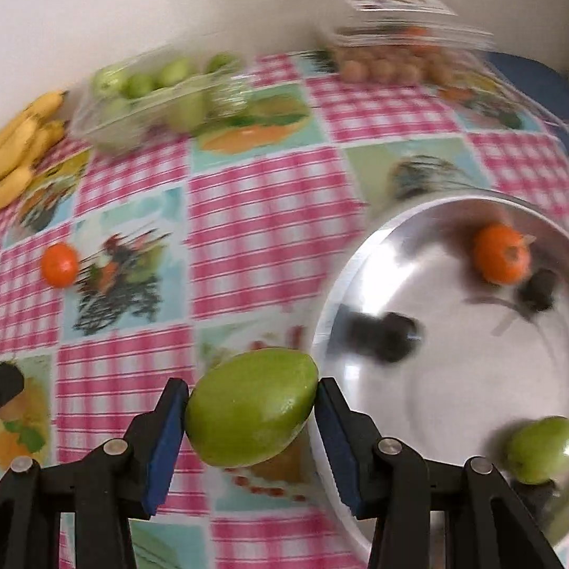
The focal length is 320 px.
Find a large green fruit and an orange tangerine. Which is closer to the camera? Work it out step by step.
Large green fruit: at (252, 407), depth ≈ 9.8 cm
Orange tangerine: at (502, 253), depth ≈ 14.3 cm
Comparison: 9.8 < 14.3
Closer to the camera: large green fruit
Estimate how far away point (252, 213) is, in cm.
22.6
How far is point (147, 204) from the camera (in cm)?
25.4
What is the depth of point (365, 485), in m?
0.062
